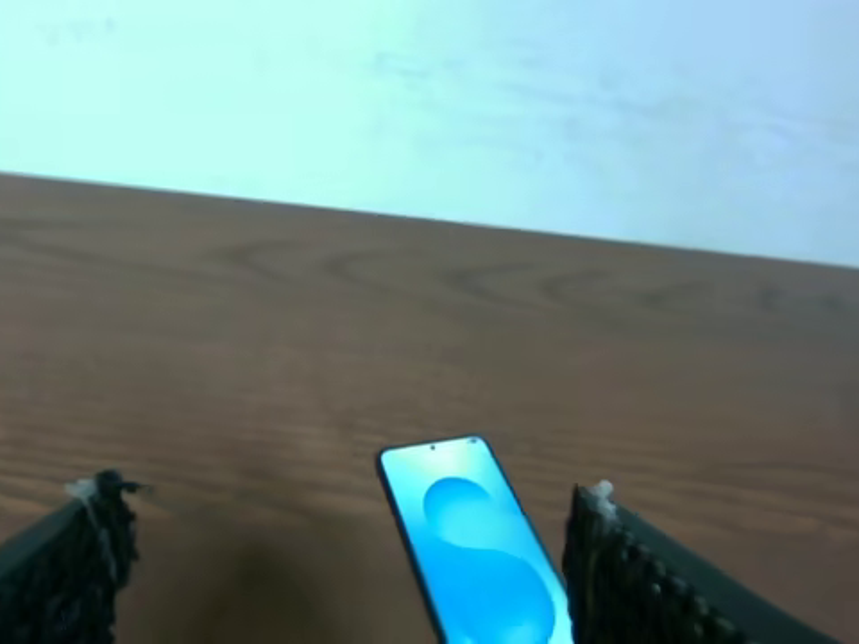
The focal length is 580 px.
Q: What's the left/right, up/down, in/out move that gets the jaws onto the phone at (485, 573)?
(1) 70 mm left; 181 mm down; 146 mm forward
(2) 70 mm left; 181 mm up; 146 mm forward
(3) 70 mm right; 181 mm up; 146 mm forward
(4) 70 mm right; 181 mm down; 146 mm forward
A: 4
